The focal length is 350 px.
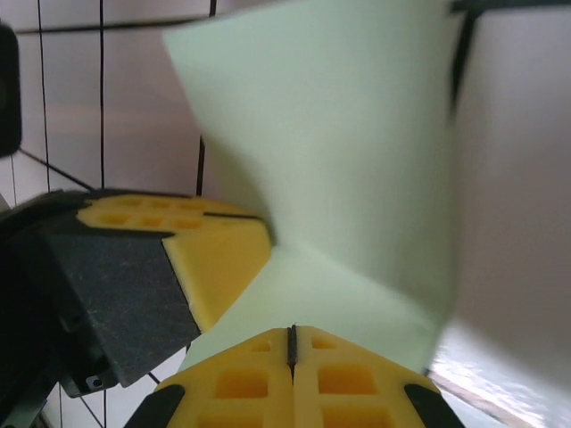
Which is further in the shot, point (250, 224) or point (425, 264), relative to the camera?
point (250, 224)

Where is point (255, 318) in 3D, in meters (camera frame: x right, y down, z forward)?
(-0.013, 0.043, 0.151)

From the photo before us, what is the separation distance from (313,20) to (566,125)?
0.077m

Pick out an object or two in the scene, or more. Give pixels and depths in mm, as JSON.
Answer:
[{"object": "sheet", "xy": [348, 160], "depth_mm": 112}]

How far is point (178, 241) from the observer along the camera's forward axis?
10.4 cm

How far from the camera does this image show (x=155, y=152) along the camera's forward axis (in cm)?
18.3

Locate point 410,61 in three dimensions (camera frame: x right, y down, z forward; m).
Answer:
(0.034, -0.043, 0.096)

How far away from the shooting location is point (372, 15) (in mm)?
101

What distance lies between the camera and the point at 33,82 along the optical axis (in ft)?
0.928

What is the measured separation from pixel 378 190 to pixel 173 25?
0.123m

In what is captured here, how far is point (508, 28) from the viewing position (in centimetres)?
8.1

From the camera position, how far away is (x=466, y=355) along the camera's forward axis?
97mm

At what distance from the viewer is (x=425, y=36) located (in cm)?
9.3

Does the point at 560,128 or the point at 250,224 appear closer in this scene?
the point at 560,128

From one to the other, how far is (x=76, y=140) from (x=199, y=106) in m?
0.141

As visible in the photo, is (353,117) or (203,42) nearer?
(353,117)

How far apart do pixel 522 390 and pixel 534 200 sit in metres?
0.049

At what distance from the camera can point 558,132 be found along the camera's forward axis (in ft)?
0.256
